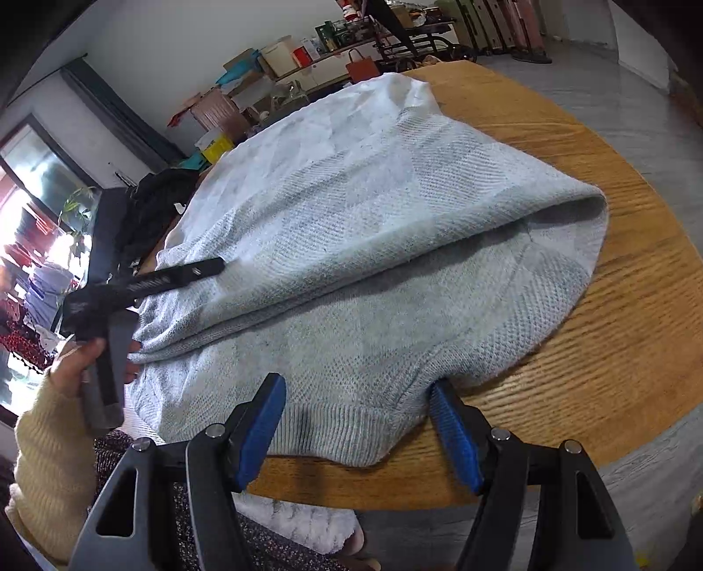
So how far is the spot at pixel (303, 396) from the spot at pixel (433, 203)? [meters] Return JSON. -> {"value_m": 0.157}
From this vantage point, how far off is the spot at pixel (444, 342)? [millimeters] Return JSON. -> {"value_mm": 133}
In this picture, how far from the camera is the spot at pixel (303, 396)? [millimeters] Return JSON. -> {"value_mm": 156}
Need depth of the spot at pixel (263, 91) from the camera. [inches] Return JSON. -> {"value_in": 67.5}
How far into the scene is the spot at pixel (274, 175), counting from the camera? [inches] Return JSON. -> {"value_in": 13.7}
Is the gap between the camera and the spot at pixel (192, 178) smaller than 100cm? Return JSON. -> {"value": true}
